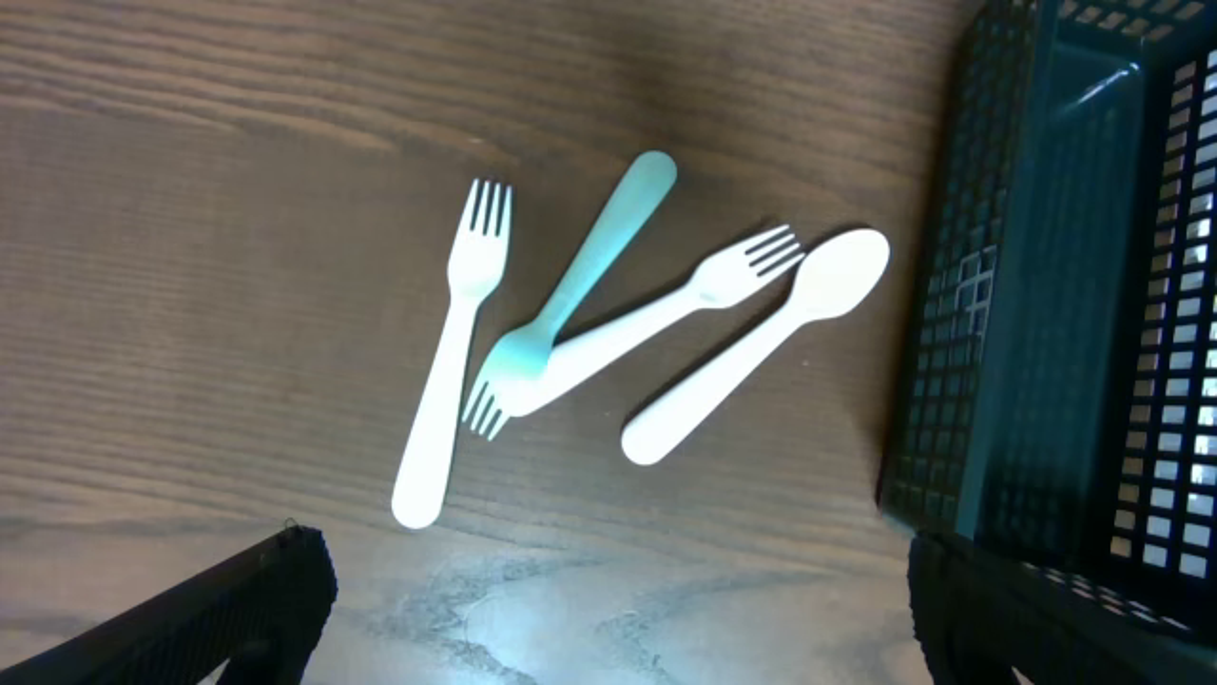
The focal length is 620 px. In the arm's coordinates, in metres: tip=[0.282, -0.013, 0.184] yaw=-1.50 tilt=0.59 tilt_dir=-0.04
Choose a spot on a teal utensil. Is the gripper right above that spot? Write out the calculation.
Teal utensil: at (518, 360)
Spot straight below the gripper: (579, 467)
Error right in the picture: about -0.030 m
Error up in the picture: about 0.049 m
Picture right, in the arm's axes = (cos(yaw), sin(yaw)) = (cos(-1.50), sin(-1.50)) = (0.071, -0.997)
Picture up, in the arm's axes = (-sin(yaw), cos(yaw)) = (0.997, 0.071)
Move = error right * picture right + error up * picture up = -0.030 * (0.071, -0.997) + 0.049 * (0.997, 0.071) = (0.047, 0.033) m
Goal = tip + move = (0.282, -0.013) + (0.047, 0.033) = (0.329, 0.020) m
Distance to move = sqrt(0.047^2 + 0.033^2) = 0.057 m
Lined up (within 0.02 m)? 0.057 >= 0.02, so no
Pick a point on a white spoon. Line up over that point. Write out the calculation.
White spoon: at (843, 267)
Spot straight below the gripper: (579, 467)
Error right in the picture: about 0.126 m
Error up in the picture: about 0.097 m
Picture right, in the arm's axes = (cos(yaw), sin(yaw)) = (cos(-1.50), sin(-1.50)) = (0.071, -0.997)
Picture up, in the arm's axes = (-sin(yaw), cos(yaw)) = (0.997, 0.071)
Move = error right * picture right + error up * picture up = 0.126 * (0.071, -0.997) + 0.097 * (0.997, 0.071) = (0.106, -0.119) m
Goal = tip + move = (0.282, -0.013) + (0.106, -0.119) = (0.388, -0.132) m
Distance to move = sqrt(0.106^2 + (-0.119)^2) = 0.159 m
Lined up before moving (within 0.02 m)? 0.159 >= 0.02, so no
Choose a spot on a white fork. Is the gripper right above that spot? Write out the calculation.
White fork: at (483, 231)
Spot straight below the gripper: (579, 467)
Error right in the picture: about -0.047 m
Error up in the picture: about 0.112 m
Picture right, in the arm's axes = (cos(yaw), sin(yaw)) = (cos(-1.50), sin(-1.50)) = (0.071, -0.997)
Picture up, in the arm's axes = (-sin(yaw), cos(yaw)) = (0.997, 0.071)
Move = error right * picture right + error up * picture up = -0.047 * (0.071, -0.997) + 0.112 * (0.997, 0.071) = (0.108, 0.055) m
Goal = tip + move = (0.282, -0.013) + (0.108, 0.055) = (0.390, 0.042) m
Distance to move = sqrt(0.108^2 + 0.055^2) = 0.121 m
Lined up (within 0.02 m)? 0.121 >= 0.02, so no
